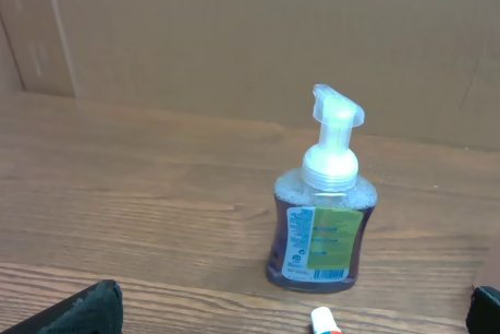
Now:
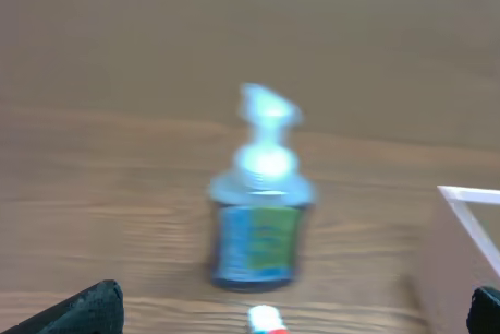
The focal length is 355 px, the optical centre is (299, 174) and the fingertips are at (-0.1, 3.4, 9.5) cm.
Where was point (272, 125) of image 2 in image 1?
[339, 126]
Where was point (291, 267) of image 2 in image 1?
[352, 271]
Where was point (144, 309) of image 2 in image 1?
[205, 300]
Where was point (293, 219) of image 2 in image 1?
[356, 222]
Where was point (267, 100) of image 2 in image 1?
[335, 102]
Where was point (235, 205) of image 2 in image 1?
[300, 205]
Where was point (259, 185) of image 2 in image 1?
[324, 186]
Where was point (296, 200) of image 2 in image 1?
[360, 203]
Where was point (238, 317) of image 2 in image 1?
[296, 316]
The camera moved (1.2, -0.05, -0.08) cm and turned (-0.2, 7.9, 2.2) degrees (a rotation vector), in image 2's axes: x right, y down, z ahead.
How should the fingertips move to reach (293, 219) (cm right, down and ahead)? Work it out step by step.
Same point in image 1: (356, 222)
Lens distortion: small
Without the rotation = (356, 222) rotated by (0.2, -7.9, -2.2) degrees = (308, 219)
Shift in x = 308 − 293 = 15 px
Pixels from centre = 308 − 299 = 9 px
Depth = (focal length × move right − pixels from centre × move ahead) ÷ shift = (355 × 1.2 − 9 × (-0.08)) ÷ 15 = (426 − (-0.72)) ÷ 15 = 426.72 ÷ 15 = 28.4 cm
Right of the camera = (x − centre x) × depth ÷ focal length = (293 − 299) × 28.4 ÷ 355 = -0.5 cm
Down from the camera = (y − centre y) × depth ÷ focal length = (219 − 174) × 28.4 ÷ 355 = 3.6 cm
Offset = (right, down, depth) − fingertips = (-0.5, 3.6, 28.4) − (-0.1, 3.4, 9.5) = (-0.4, 0.2, 18.9) cm
Between the fingers? no
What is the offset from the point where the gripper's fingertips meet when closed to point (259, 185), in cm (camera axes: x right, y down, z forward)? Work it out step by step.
Same point in image 1: (324, 186)
Lens distortion: small
Without the rotation = (324, 186) rotated by (0.2, -7.9, -2.2) degrees = (275, 185)
Shift in x = 275 − 259 = 16 px
Pixels from centre = 275 − 299 = -24 px
Depth = (focal length × move right − pixels from centre × move ahead) ÷ shift = (355 × 1.2 − (-24) × (-0.08)) ÷ 16 = (426 − 1.92) ÷ 16 = 424.08 ÷ 16 = 26.5 cm
Right of the camera = (x − centre x) × depth ÷ focal length = (259 − 299) × 26.5 ÷ 355 = -3.0 cm
Down from the camera = (y − centre y) × depth ÷ focal length = (185 − 174) × 26.5 ÷ 355 = 0.8 cm
Offset = (right, down, depth) − fingertips = (-3.0, 0.8, 26.5) − (-0.1, 3.4, 9.5) = (-2.9, -2.6, 17.0) cm
Between the fingers? no
